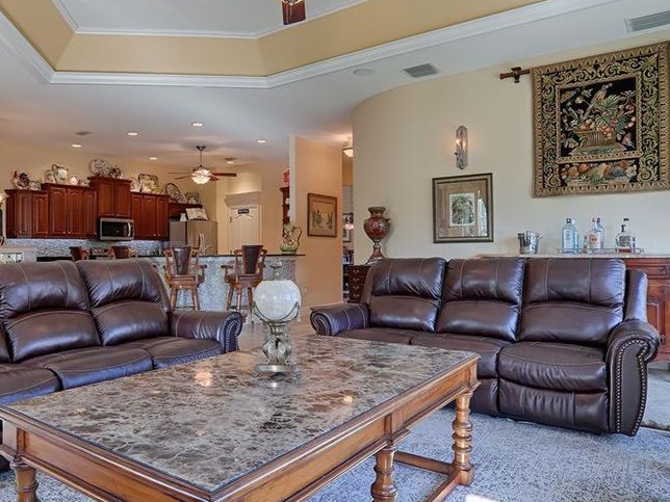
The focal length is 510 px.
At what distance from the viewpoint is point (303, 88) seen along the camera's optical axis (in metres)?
6.03

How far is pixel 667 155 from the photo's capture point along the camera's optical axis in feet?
16.2

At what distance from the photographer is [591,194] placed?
207 inches

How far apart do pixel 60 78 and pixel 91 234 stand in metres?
4.78

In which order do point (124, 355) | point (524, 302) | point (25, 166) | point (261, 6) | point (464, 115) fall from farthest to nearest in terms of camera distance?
1. point (25, 166)
2. point (464, 115)
3. point (261, 6)
4. point (524, 302)
5. point (124, 355)

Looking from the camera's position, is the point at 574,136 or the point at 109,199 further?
the point at 109,199

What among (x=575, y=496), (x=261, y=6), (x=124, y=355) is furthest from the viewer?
(x=261, y=6)

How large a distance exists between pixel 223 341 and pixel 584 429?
7.23 ft

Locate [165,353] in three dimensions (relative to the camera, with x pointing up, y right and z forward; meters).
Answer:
(-0.62, -1.03, 3.02)

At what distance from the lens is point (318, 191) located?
887cm

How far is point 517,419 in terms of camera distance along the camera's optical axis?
323 cm

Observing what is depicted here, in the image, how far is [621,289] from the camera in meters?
3.48

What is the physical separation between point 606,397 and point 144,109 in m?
6.04

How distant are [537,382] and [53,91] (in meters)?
5.81

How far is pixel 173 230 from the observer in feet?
37.1

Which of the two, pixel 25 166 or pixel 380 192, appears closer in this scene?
pixel 380 192

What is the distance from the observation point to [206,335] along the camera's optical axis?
340cm

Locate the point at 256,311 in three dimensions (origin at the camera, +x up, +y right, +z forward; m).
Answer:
(-0.24, -0.32, 2.01)

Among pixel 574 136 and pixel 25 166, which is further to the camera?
pixel 25 166

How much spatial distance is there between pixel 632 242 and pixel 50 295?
16.0 ft

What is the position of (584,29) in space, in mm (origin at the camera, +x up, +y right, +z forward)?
(1956, 2169, 4759)

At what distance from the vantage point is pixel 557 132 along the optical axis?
17.6ft

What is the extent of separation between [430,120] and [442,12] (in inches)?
60.3
